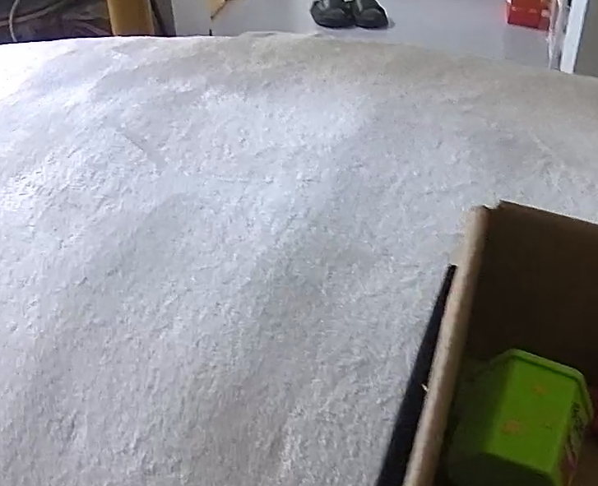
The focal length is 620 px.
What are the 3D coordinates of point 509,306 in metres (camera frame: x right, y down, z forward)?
(0.095, 0.027, 0.266)

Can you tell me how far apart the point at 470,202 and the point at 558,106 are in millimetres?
211

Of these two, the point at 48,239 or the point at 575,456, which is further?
the point at 48,239

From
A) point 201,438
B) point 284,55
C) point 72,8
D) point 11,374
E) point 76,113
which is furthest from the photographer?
point 72,8

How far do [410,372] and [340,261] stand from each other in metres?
0.099

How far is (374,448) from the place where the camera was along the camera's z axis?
0.896ft

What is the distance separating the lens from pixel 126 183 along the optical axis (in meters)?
0.486

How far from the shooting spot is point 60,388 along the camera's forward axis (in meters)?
0.317

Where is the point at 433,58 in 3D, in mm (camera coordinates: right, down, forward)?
(143, -209, 651)

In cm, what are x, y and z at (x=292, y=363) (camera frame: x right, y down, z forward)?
(-0.4, 6.3, 31.9)

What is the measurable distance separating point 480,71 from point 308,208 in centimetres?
31.1

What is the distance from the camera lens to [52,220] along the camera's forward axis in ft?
1.494

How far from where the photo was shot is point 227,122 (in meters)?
0.558

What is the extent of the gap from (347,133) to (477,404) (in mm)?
337

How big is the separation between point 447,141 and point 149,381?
1.073 feet

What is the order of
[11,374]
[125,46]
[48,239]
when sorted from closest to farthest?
[11,374] < [48,239] < [125,46]

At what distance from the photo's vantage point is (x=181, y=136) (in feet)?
1.789

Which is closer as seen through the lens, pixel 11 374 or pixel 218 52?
pixel 11 374

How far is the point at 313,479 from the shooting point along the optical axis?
10.33 inches

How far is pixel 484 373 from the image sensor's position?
240 mm

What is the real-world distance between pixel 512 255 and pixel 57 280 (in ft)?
0.958

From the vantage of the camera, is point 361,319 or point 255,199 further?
point 255,199

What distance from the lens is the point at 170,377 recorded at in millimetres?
315
